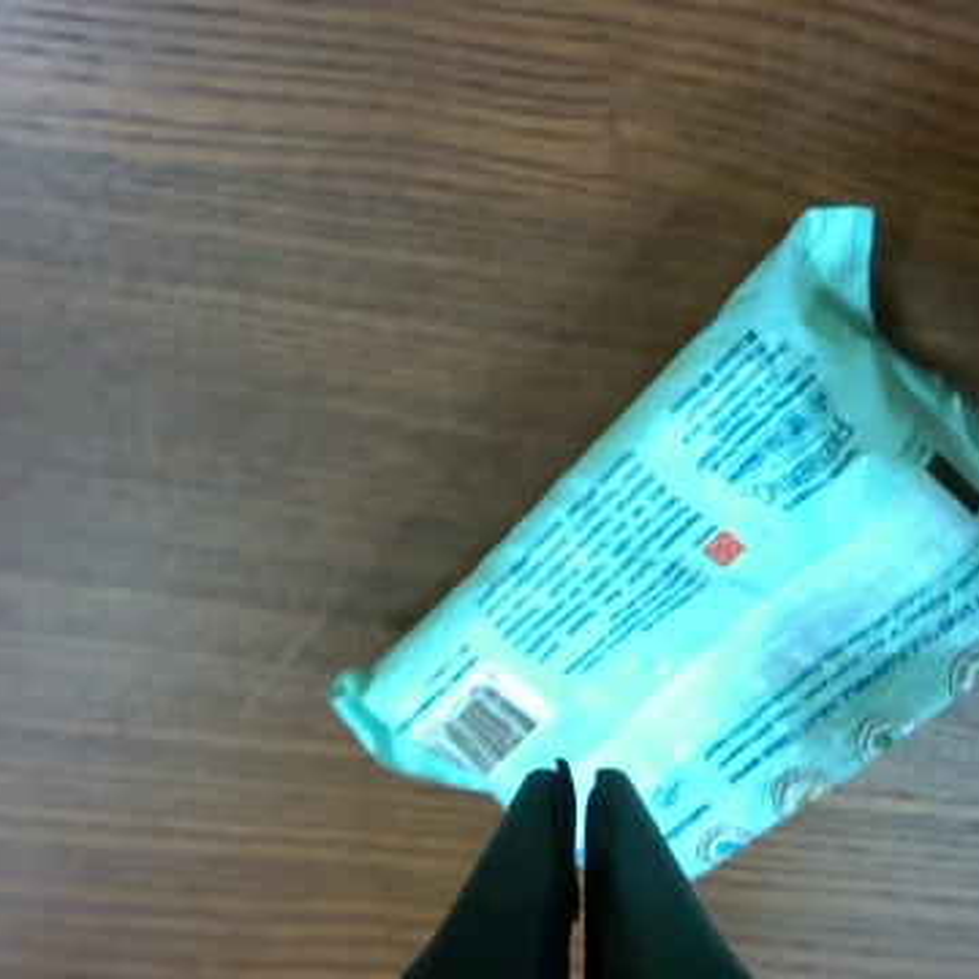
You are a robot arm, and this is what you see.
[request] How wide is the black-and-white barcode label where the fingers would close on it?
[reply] Measured across, the black-and-white barcode label comes to 0.014 m.
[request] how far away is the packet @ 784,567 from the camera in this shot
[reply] From the viewpoint of this photo, the packet @ 784,567 is 0.144 m away.
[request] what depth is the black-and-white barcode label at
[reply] The black-and-white barcode label is at a depth of 0.160 m.
